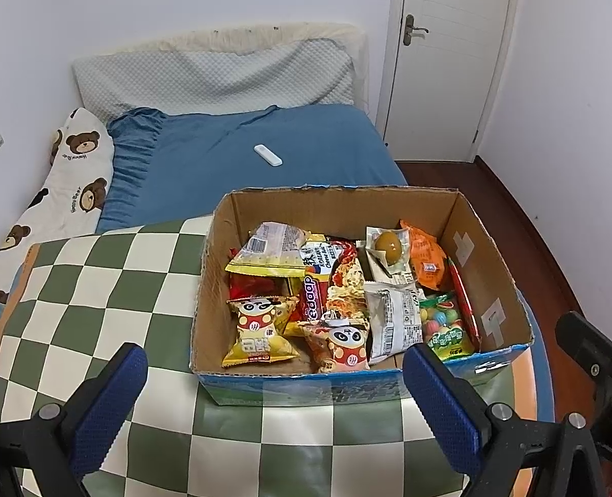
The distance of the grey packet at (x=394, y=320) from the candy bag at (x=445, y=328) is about 3 inches.
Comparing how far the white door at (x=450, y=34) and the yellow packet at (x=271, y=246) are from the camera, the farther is the white door.
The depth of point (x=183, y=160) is 47 inches.
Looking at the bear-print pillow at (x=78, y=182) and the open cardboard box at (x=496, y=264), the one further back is the bear-print pillow.
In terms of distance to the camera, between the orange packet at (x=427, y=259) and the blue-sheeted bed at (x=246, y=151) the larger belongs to the blue-sheeted bed.
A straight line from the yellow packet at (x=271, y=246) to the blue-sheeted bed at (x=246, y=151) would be 39 inches long.
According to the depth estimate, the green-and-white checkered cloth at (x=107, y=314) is 15 inches from the camera.
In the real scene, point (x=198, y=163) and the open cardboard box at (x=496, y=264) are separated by 45 inches, point to point.
